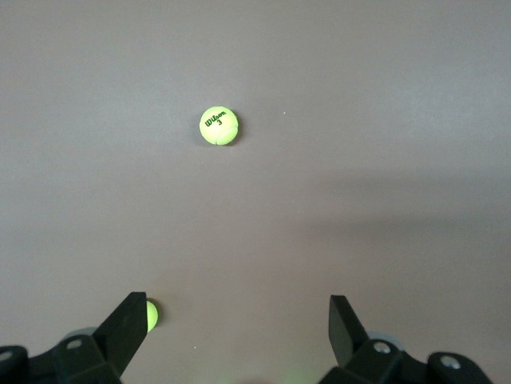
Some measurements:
- From this photo, how wide is the tennis ball seen at [219, 122] (mm)? Number only.
= 66
